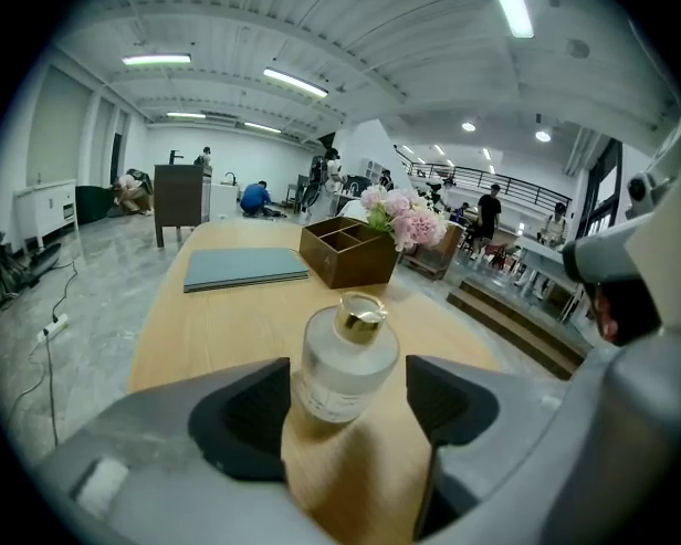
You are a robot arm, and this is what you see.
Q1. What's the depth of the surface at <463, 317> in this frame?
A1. 122.7 cm.

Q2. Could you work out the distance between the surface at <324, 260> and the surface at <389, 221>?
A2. 13.9 cm.

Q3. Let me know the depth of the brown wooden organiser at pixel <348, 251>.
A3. 28.2 cm.

